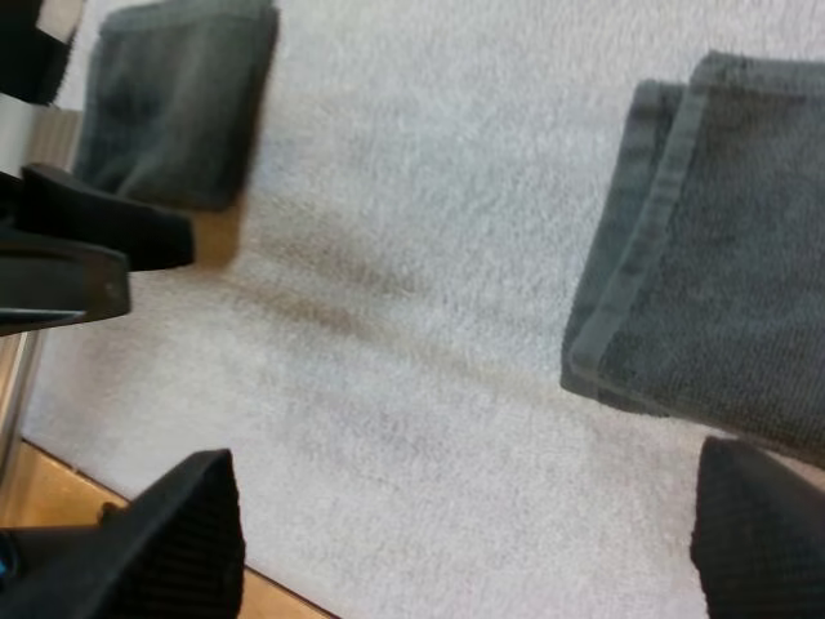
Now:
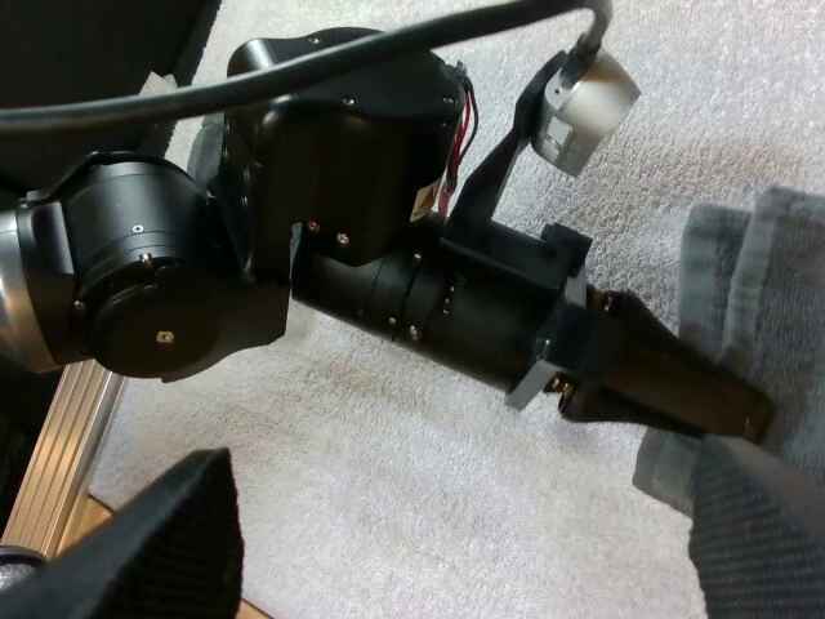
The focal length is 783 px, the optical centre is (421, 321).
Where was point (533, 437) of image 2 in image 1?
[470, 353]
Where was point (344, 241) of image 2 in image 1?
moved
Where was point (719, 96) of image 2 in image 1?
out of view
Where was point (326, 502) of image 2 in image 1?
[265, 431]
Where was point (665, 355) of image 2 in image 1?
moved
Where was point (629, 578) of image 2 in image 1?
[572, 487]
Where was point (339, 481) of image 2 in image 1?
[277, 410]
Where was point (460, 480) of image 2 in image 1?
[399, 401]
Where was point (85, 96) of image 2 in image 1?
out of view
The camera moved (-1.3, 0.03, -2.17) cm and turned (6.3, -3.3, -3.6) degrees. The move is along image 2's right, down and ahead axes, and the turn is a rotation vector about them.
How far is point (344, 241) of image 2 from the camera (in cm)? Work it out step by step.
Match in image 1: it moved, so can't triangulate
Estimated depth ≈ 24.9 cm
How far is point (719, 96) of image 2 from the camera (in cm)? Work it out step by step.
Match in image 1: out of view, so can't triangulate
Estimated depth ≈ 40.4 cm
